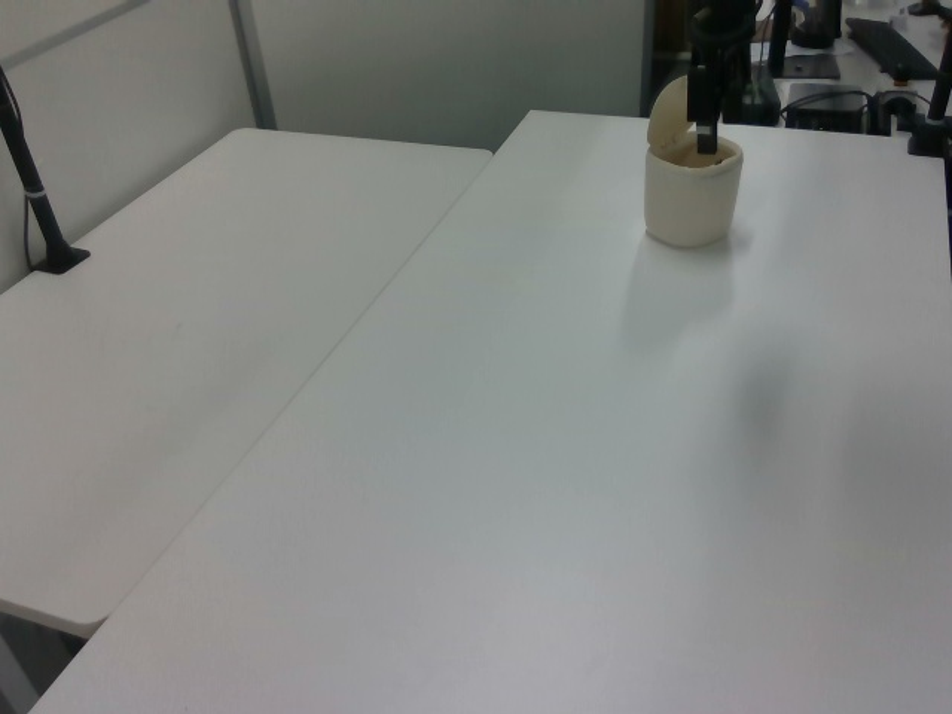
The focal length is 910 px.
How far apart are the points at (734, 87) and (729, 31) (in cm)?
11.7
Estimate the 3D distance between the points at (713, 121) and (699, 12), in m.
0.11
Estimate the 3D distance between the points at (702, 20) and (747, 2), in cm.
4.8
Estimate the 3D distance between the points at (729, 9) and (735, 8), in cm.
0.6
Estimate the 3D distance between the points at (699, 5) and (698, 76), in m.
0.07
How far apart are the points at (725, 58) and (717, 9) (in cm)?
6.0
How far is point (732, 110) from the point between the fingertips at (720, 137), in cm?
4.6
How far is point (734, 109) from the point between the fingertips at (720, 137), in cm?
4.7
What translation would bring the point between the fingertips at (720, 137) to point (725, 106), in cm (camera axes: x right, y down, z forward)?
1.1, -4.3, 2.2
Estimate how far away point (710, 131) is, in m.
1.01
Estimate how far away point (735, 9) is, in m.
0.95
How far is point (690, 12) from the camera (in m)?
0.97
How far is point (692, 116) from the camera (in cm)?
99.0
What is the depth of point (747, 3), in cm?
95.3
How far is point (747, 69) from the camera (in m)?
1.07
